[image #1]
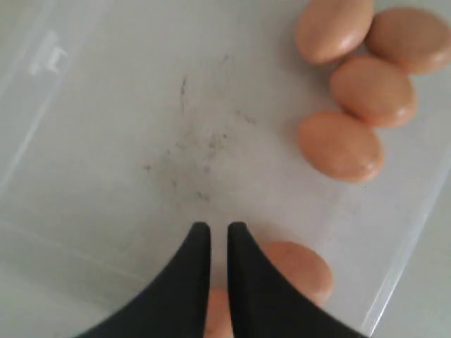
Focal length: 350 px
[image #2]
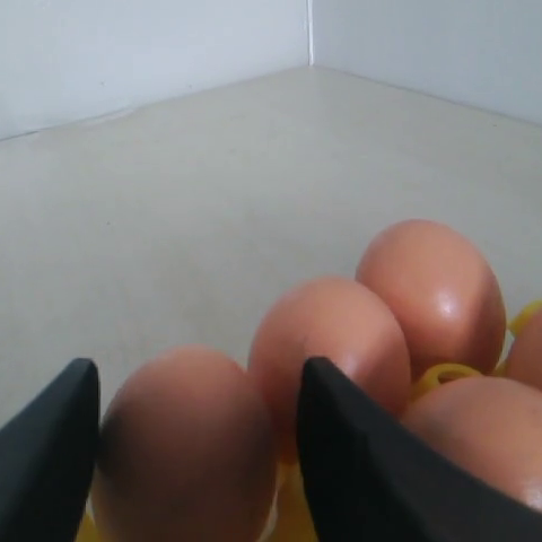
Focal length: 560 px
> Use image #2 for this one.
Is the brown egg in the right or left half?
Left.
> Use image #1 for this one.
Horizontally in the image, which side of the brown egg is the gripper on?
Left.
